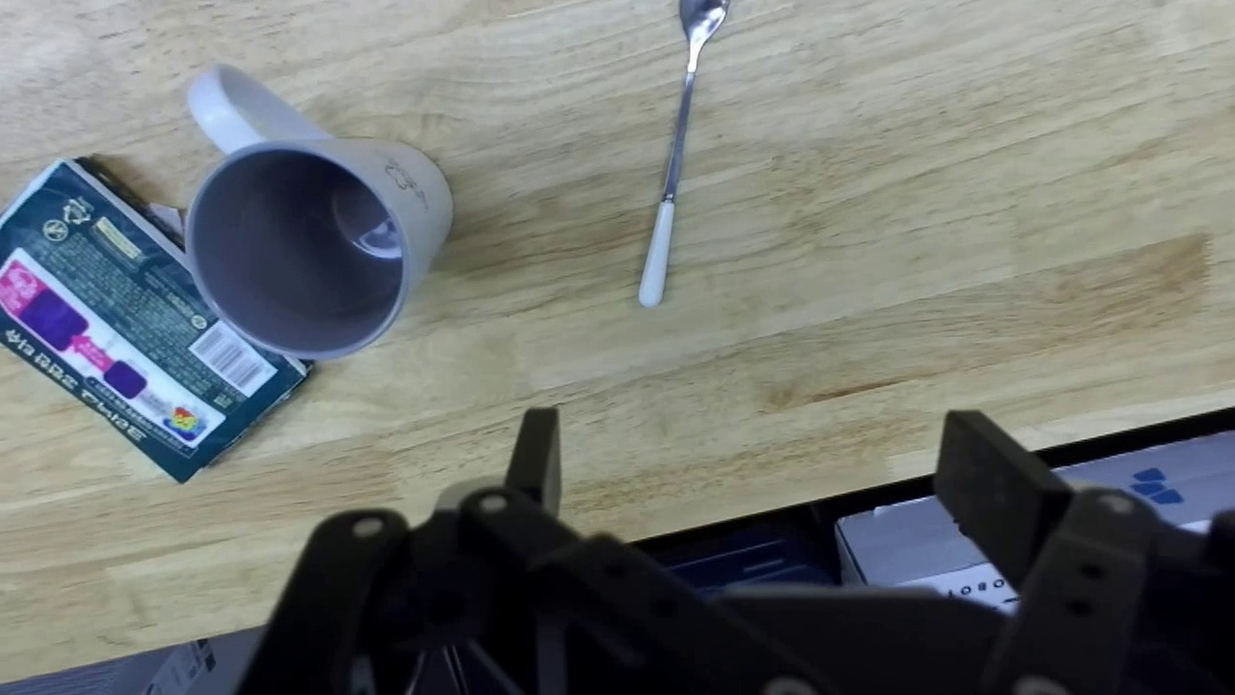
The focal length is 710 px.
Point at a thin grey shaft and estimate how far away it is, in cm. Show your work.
Location: (688, 88)
Opposite edges: (669, 201), (691, 69)
Span in pixels = sqrt((691 - 669)**2 + (201 - 69)**2) = 134 px
Physical span ~ 6.8 cm
Distance from the camera = focal length * physical span / span in pixels = 710 * 6.8 / 134 = 36.0 cm
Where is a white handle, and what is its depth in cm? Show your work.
Location: (658, 252)
Opposite edges: (648, 306), (669, 202)
Span in pixels = sqrt((669 - 648)**2 + (306 - 202)**2) = 106 px
Physical span ~ 5.9 cm
Distance from the camera = focal length * physical span / span in pixels = 710 * 5.9 / 106 = 39.5 cm
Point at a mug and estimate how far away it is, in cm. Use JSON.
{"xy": [323, 210], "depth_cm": 37.2}
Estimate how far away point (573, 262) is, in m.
0.403
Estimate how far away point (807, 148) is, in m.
0.383
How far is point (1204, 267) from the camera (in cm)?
41.3
